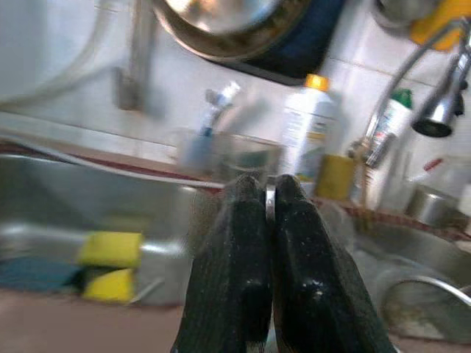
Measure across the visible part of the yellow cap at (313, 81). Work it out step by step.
Physical span: about 4.0 cm
Endpoints: (306, 79), (328, 85)
Span in the image = sqrt((328 - 306)^2 + (85 - 79)^2) = 23 px
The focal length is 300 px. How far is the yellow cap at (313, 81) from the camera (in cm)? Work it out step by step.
Depth = focal length * physical span / span in the image = 300 * 4.0 / 23 = 52.2 cm
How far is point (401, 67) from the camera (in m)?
0.60
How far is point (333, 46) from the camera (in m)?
0.57
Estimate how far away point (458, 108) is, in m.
0.39
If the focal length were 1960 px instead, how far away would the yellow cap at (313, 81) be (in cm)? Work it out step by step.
Depth = focal length * physical span / span in the image = 1960 * 4.0 / 23 = 340.9 cm
